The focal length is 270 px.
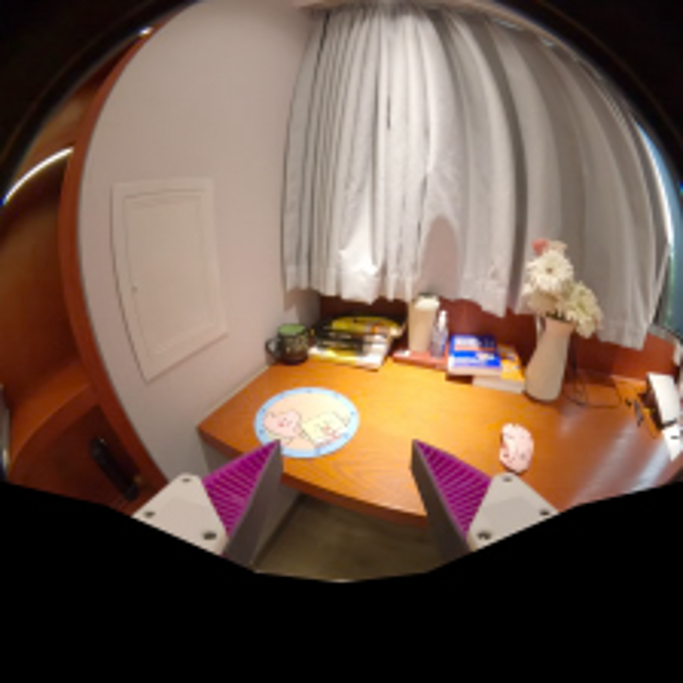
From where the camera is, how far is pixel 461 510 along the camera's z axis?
78 millimetres

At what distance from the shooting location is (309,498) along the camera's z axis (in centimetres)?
110.8

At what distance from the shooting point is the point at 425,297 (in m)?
0.694

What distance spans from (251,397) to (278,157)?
0.647 metres

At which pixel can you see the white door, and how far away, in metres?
[169,260], 0.391 metres

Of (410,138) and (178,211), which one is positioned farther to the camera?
(410,138)

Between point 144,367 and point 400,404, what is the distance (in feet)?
1.755

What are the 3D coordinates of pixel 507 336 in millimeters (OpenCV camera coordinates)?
(530, -12, 737)

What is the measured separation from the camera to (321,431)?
0.509m

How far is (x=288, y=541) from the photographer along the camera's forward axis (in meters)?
0.884

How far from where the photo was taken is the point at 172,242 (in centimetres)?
38.6

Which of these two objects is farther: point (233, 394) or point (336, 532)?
point (336, 532)

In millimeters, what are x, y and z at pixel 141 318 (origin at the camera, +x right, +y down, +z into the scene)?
(-341, -38, 357)

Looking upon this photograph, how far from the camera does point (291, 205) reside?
666 mm

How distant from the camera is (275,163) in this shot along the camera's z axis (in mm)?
590

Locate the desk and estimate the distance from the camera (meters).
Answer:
[397,428], 0.512 meters

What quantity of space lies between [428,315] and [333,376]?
11.93 inches

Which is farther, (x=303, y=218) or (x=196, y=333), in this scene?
(x=303, y=218)

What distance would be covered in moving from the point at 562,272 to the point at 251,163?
2.446 feet

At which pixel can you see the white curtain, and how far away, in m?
(428, 153), 0.497 m

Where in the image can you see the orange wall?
(38, 184)
